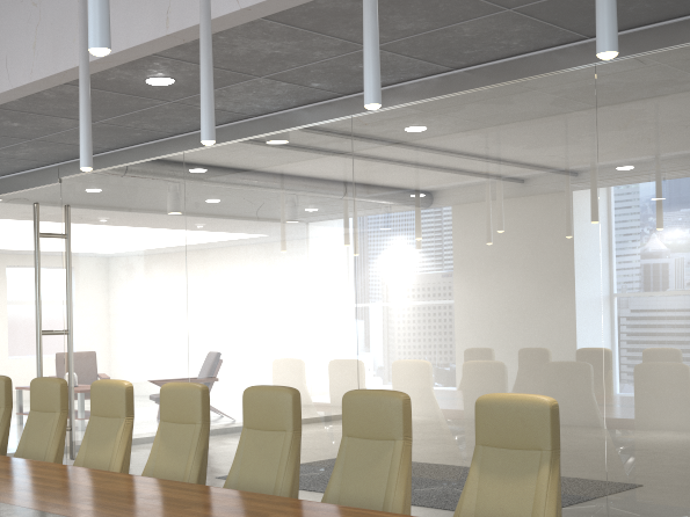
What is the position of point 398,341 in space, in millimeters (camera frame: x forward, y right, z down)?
(7622, 390, 612)

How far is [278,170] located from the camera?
8491 mm

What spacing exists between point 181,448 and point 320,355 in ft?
6.38

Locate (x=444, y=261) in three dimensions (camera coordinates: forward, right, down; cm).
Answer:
(738, 70, 2)

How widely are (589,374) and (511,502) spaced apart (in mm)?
1926

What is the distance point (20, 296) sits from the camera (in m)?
11.1

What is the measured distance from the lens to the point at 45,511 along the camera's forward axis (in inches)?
187

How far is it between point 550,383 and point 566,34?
7.21 ft

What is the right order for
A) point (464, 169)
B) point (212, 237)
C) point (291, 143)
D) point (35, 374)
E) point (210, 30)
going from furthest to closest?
1. point (35, 374)
2. point (212, 237)
3. point (291, 143)
4. point (464, 169)
5. point (210, 30)

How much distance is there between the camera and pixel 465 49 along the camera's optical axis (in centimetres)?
678

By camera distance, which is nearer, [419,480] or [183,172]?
[419,480]

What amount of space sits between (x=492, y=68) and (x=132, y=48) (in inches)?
95.8

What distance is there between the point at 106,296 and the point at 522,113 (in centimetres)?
483

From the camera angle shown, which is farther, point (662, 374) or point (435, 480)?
point (435, 480)

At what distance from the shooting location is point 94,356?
1014 centimetres

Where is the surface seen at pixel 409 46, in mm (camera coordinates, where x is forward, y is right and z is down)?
(6652, 403, -1335)

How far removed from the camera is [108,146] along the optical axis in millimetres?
9731

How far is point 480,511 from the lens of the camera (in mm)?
4983

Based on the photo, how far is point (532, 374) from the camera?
6.88 metres

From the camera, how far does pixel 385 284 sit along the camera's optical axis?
7.72m

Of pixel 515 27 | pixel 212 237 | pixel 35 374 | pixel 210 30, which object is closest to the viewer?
pixel 210 30

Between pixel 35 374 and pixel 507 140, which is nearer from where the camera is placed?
pixel 507 140

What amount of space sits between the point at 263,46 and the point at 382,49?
0.76 meters
